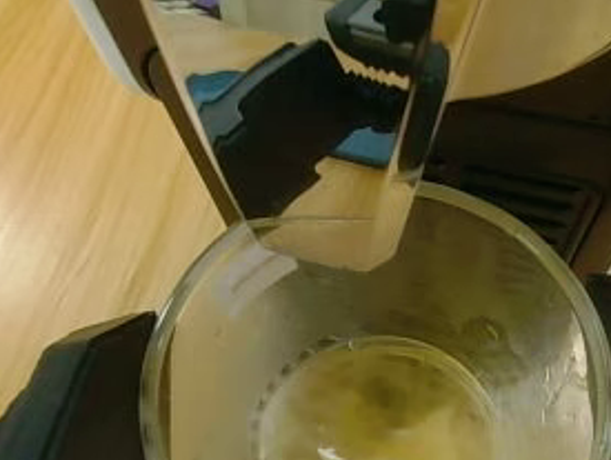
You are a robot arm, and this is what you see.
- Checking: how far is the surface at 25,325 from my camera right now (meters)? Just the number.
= 0.232
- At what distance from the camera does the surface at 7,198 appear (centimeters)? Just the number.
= 26.0
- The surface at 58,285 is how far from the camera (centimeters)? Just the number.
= 23.9
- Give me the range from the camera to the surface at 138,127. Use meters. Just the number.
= 0.269
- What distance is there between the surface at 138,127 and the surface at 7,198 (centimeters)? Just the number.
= 5.4
